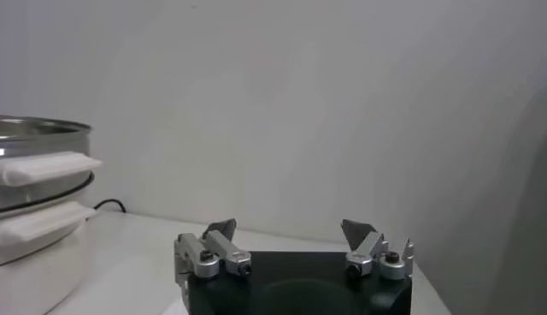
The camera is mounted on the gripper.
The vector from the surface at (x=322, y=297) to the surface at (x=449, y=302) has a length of 64.0 cm.
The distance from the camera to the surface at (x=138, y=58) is 60.4 cm.
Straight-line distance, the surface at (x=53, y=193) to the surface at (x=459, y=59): 66.9 cm.
